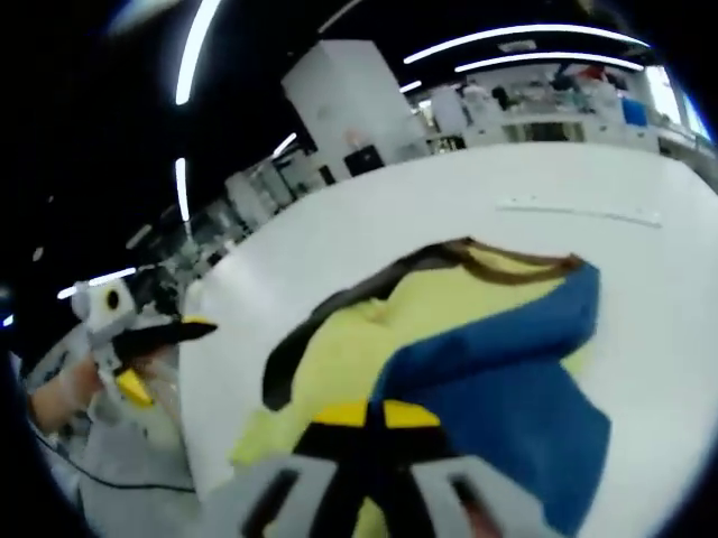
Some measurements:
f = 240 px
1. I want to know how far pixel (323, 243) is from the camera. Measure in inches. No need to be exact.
around 21 in
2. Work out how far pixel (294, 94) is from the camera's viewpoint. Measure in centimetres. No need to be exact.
around 222 cm
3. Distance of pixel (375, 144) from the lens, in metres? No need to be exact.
around 2.29 m
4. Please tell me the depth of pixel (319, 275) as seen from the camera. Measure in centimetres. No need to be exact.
around 40 cm
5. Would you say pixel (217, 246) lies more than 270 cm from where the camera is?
yes
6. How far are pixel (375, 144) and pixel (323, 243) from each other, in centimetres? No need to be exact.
around 233 cm
